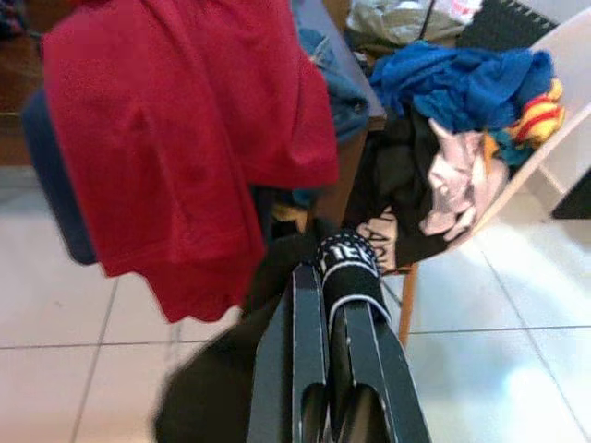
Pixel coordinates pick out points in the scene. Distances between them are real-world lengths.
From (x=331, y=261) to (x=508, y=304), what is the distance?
1.127 m

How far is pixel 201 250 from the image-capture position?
320 millimetres

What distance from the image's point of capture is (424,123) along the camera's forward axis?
1.708 ft

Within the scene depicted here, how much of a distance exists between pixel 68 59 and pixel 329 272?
285 mm

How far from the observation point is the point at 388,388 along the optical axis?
0.067 m

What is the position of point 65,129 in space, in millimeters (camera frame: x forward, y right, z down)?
(279, -173, -69)

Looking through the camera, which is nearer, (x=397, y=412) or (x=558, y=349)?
(x=397, y=412)

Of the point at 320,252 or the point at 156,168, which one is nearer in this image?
the point at 320,252

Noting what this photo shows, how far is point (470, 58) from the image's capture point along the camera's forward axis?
0.537m

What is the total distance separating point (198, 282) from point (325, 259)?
286 millimetres

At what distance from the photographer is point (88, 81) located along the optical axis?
0.273 metres

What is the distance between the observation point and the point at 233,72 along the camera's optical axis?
11.04 inches

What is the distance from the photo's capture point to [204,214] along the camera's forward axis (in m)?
0.308

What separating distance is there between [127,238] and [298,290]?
10.89 inches

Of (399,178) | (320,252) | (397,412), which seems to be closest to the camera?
(397,412)

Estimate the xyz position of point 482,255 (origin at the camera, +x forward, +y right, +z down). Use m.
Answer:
(1.150, 0.563, 0.102)

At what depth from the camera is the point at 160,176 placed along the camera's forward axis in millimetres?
294

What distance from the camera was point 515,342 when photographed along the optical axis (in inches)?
38.06

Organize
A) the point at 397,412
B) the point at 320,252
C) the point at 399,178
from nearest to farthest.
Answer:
the point at 397,412, the point at 320,252, the point at 399,178

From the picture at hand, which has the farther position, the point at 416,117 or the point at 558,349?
the point at 558,349

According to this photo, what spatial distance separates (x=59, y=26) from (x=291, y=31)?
176mm

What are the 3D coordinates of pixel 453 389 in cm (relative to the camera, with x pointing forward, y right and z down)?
(88.1, 36.5, 39.2)

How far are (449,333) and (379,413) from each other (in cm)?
101.8
